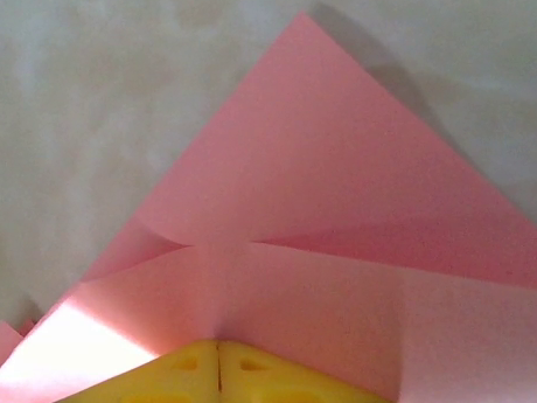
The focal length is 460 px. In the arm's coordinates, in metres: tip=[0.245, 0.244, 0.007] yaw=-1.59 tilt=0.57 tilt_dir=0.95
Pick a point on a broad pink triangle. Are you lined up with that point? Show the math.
Broad pink triangle: pixel (313, 221)
Going straight down, the gripper lands at: (222, 364)
Gap right in the picture ≈ 0.018 m
Gap up in the picture ≈ 0.032 m
Picture right, in the arm's axes = (cos(yaw), sin(yaw)) = (cos(-1.59), sin(-1.59)) = (-0.019, -1.000)
Picture up, in the arm's axes = (-sin(yaw), cos(yaw)) = (1.000, -0.019)
Move = gap right × picture right + gap up × picture up = 0.018 × (-0.019, -1.000) + 0.032 × (1.000, -0.019) = (0.032, -0.019) m
Target = tip + move = (0.245, 0.244) + (0.032, -0.019) = (0.277, 0.225) m
Length of the move = √(0.032² + (-0.019)²) = 0.037 m
Lined up (within 0.02 m)? 0.037 ≥ 0.02, so no
